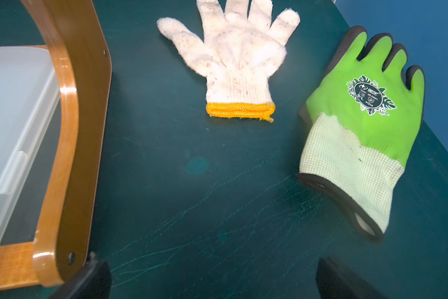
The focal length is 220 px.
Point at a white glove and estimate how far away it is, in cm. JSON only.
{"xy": [241, 54], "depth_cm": 25.6}
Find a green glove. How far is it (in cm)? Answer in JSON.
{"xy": [364, 106], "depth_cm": 21.1}
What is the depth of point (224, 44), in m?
0.261
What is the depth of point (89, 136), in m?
0.158
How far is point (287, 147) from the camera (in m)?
0.206
